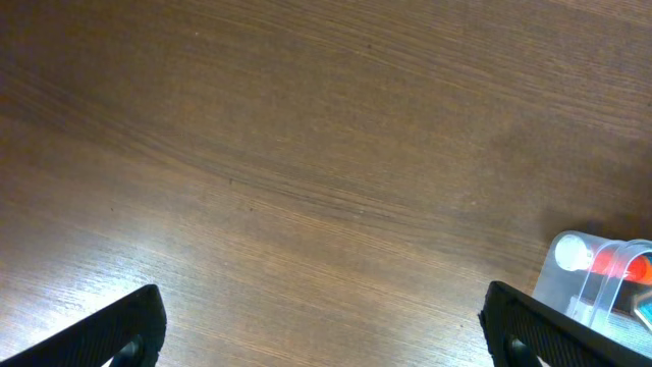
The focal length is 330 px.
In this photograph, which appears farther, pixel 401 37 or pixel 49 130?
pixel 49 130

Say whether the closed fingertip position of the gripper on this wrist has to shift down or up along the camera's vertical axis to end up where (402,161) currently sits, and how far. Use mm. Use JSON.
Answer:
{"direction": "up", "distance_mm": 58}

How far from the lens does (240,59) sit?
0.359 metres

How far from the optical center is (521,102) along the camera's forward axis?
0.341 metres

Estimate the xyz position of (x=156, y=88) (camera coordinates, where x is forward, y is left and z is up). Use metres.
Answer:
(0.368, 0.191, 0.108)

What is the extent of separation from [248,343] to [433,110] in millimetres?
329

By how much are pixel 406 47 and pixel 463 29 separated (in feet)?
0.197

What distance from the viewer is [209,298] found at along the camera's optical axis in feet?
1.234

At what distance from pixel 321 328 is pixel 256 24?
1.119 feet

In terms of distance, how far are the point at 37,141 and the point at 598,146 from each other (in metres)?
0.619

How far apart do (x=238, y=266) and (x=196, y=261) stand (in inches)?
1.97

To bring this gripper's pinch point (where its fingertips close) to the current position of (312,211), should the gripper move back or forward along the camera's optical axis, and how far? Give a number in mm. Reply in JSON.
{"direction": "forward", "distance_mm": 267}

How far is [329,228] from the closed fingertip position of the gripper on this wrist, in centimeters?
26.7

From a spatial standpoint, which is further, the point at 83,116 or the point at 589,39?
the point at 83,116

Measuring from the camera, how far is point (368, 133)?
353 millimetres

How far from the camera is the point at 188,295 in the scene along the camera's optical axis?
0.378 meters

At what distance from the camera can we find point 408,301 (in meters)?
0.360

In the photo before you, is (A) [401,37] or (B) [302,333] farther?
(B) [302,333]

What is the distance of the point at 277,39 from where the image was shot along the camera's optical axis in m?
0.355

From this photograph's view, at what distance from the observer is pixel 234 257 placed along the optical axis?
1.218 ft

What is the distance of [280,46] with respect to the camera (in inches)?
14.00

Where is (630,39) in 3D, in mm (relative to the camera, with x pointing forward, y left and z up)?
(330, -305, 146)

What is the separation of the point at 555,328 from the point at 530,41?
36.1 centimetres

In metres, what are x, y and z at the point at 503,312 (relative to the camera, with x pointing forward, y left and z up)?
(0.085, -0.046, -0.033)

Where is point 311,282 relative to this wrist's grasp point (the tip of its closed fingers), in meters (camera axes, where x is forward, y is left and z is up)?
(0.271, 0.017, -0.075)
